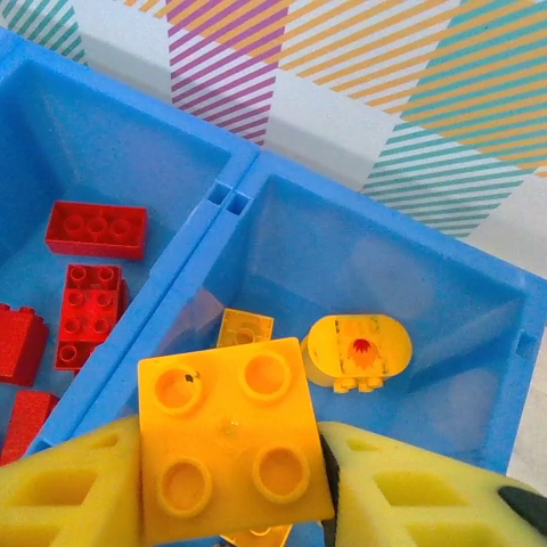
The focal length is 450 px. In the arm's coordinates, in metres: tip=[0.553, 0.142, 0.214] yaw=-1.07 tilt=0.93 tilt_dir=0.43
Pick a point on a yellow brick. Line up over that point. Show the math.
Yellow brick: pixel (233, 438)
Where the gripper would land: (236, 443)
Error right in the picture ≈ -0.001 m
Error up in the picture ≈ 0.000 m
Picture right, in the arm's axes = (cos(yaw), sin(yaw)) = (cos(-1.07), sin(-1.07)) = (0.480, -0.877)
Picture up, in the arm's axes = (-sin(yaw), cos(yaw)) = (0.877, 0.480)
Move = error right × picture right + error up × picture up = -0.001 × (0.480, -0.877) + 0.000 × (0.877, 0.480) = (0.000, 0.001) m
New position = tip + move = (0.553, 0.142) + (0.000, 0.001) = (0.553, 0.143) m
Distance to move = √(0.000² + 0.001²) = 0.001 m
Lined up before the move (within 0.02 m)? 0.001 < 0.02, so yes
